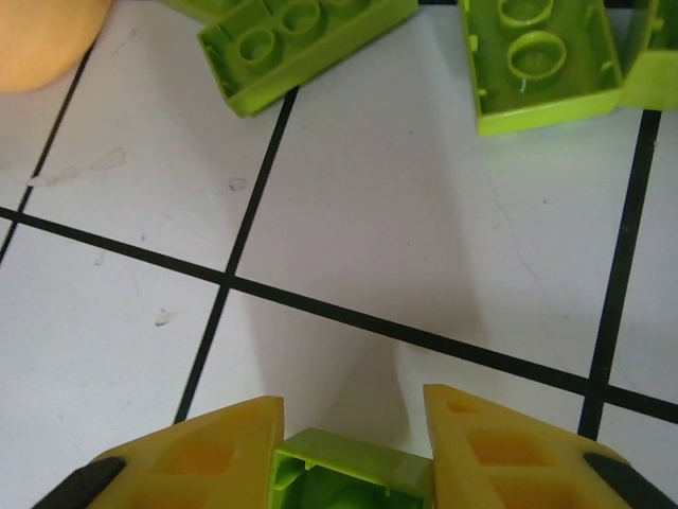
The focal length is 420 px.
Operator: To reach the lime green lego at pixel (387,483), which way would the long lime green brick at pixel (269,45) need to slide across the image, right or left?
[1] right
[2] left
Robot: 1
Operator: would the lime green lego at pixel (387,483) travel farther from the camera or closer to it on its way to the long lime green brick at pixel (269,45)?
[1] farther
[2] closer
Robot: 1
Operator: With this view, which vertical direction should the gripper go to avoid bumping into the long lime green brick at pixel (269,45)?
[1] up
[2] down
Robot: 2
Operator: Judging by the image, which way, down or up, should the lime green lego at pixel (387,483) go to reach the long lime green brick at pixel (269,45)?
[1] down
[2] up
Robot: 2
